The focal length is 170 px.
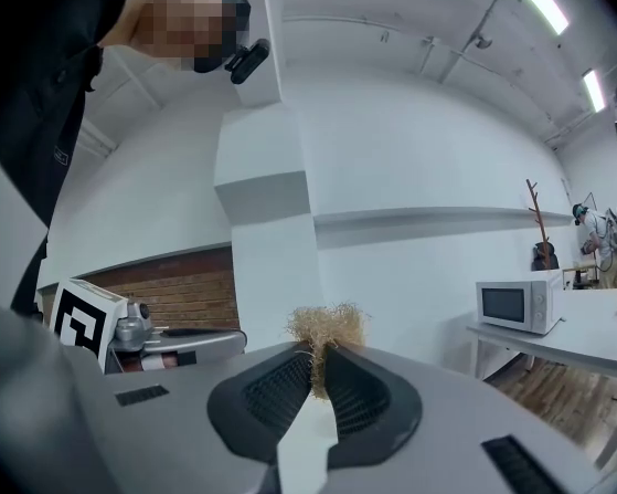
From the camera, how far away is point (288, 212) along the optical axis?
0.783m

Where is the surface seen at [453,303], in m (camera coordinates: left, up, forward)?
(-0.955, -0.364, 0.838)

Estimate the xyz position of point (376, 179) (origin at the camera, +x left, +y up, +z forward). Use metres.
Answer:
(-0.368, 0.372, 0.834)

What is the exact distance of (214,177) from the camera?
0.677 m

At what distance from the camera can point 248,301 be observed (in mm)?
738

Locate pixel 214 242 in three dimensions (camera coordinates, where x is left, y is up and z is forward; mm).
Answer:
(509, 28, 847)

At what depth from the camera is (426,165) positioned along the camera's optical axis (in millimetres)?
852

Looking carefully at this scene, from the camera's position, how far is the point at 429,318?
0.833m

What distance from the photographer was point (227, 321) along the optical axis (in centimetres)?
91.9

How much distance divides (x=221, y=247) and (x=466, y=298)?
163.1cm

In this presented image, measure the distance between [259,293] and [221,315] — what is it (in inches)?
16.54

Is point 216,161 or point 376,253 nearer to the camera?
point 216,161

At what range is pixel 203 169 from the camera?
929mm

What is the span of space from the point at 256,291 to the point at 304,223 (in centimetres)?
38.6

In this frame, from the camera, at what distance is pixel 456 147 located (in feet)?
2.898

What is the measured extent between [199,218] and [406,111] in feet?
5.261

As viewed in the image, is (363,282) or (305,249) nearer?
(305,249)

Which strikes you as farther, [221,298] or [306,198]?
[221,298]

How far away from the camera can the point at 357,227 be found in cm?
95.0

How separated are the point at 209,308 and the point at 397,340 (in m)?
1.181

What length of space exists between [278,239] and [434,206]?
88.6 centimetres
